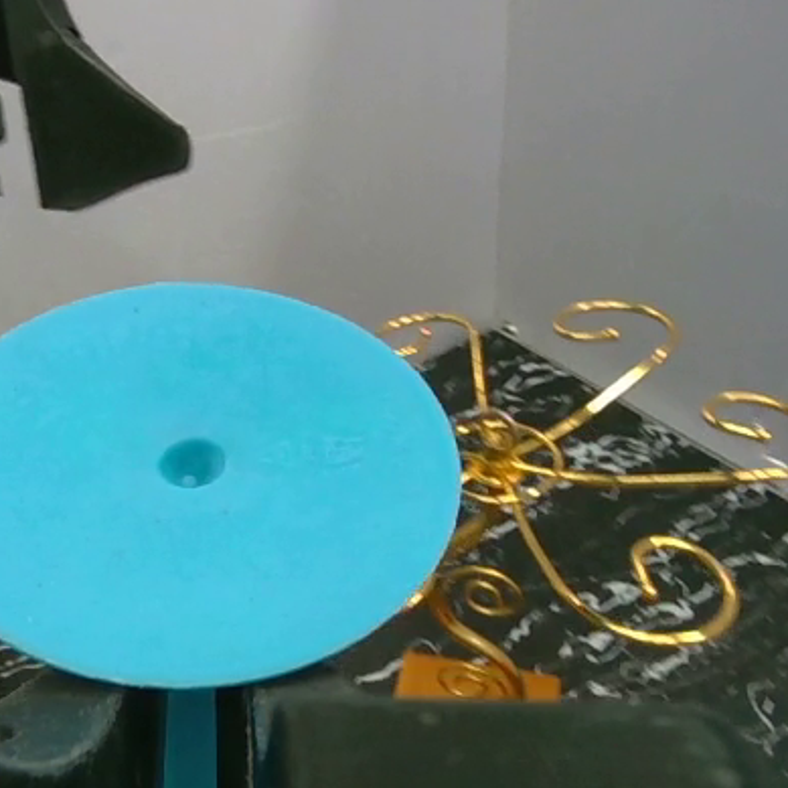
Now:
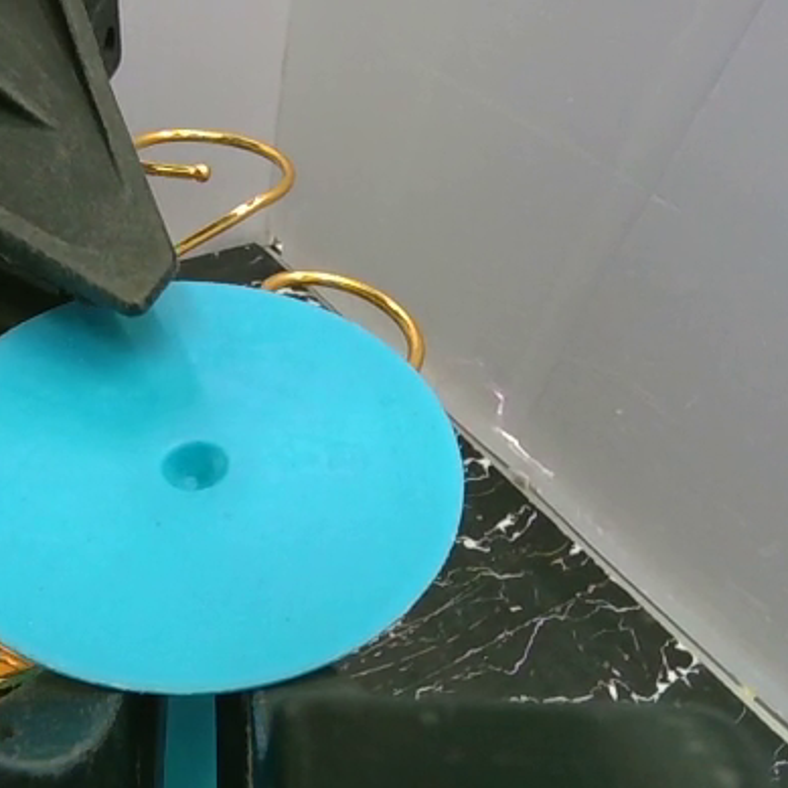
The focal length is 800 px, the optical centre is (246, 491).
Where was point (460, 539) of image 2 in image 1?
[754, 557]
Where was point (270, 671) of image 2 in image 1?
moved
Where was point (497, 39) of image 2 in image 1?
[710, 136]
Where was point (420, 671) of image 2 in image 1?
[748, 672]
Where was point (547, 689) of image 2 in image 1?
out of view
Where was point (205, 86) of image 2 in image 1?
[441, 214]
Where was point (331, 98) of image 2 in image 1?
[551, 202]
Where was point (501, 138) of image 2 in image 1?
[727, 213]
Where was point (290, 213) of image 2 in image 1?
[521, 299]
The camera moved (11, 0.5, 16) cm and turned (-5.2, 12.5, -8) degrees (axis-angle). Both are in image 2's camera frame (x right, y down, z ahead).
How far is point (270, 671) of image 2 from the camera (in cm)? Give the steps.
Match in image 1: it moved, so can't triangulate
Estimated depth: about 8.9 cm
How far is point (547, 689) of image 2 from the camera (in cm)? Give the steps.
Match in image 1: out of view, so can't triangulate
Estimated depth: about 52.6 cm
